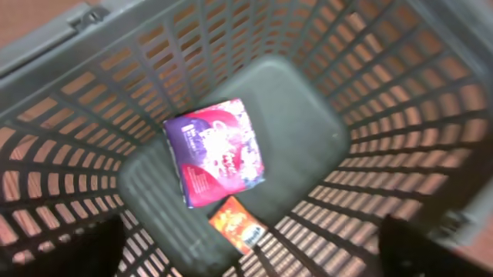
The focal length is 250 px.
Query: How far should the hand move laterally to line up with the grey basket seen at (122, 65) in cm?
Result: left 11.3 cm
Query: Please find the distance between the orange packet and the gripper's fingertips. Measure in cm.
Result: 28.5 cm
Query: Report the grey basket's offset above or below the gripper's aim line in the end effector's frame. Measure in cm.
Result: up 3.3 cm
